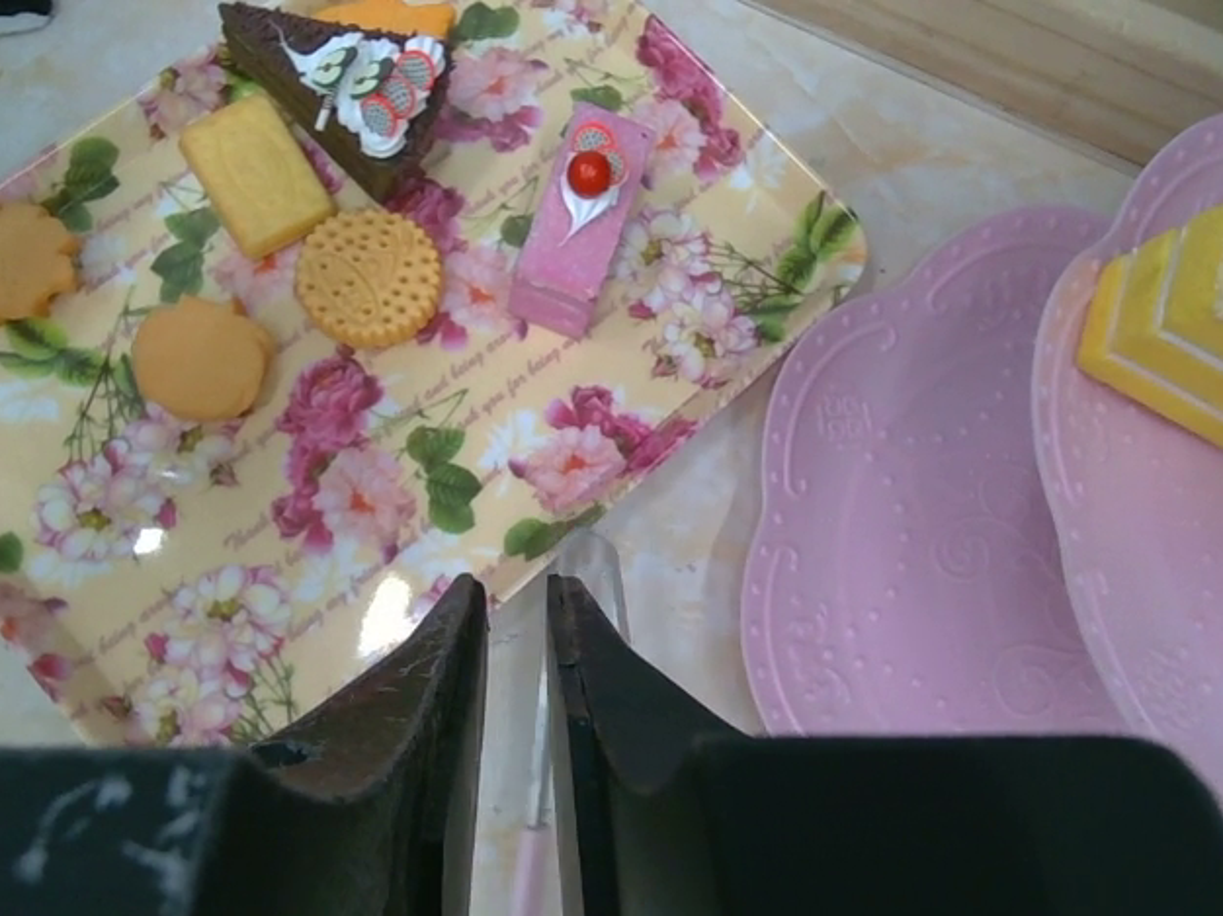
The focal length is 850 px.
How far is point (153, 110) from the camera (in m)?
0.29
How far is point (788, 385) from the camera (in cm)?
27.1
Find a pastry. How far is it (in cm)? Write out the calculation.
Pixel: (368, 264)
Opposite edges: (295, 278), (440, 278)
Apparent size = 440 - 295 = 145 px
Physical size ≈ 4.7 cm
Depth = focal length * physical size / apparent size = 850 * 4.7 / 145 = 27.6 cm
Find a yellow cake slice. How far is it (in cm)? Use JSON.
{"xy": [1214, 342], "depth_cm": 15.6}
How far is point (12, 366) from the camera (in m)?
0.28
